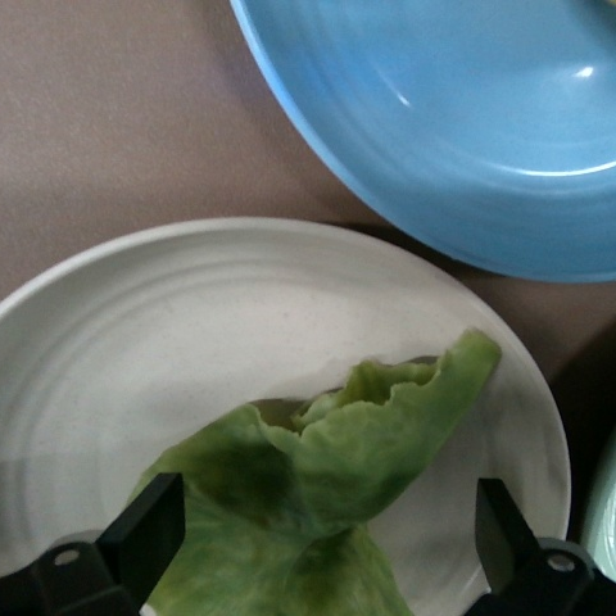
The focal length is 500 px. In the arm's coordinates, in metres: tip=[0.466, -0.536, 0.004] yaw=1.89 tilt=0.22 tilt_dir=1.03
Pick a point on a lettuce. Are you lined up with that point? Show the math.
Lettuce: at (288, 478)
Spot straight below the gripper: (330, 501)
Offset right in the picture ≈ -0.013 m
Offset up in the picture ≈ 0.016 m
Picture right, in the arm's axes = (cos(yaw), sin(yaw)) = (cos(1.89), sin(1.89)) = (-0.314, 0.949)
Picture up, in the arm's axes = (-sin(yaw), cos(yaw)) = (-0.949, -0.314)
Move = offset right × picture right + offset up × picture up = -0.013 × (-0.314, 0.949) + 0.016 × (-0.949, -0.314) = (-0.011, -0.017) m
Goal = tip + move = (0.466, -0.536) + (-0.011, -0.017) = (0.455, -0.553) m
Distance to move = √((-0.011)² + (-0.017)²) = 0.02025 m
Lined up (within 0.02 m)? 0.02025 ≥ 0.02, so no
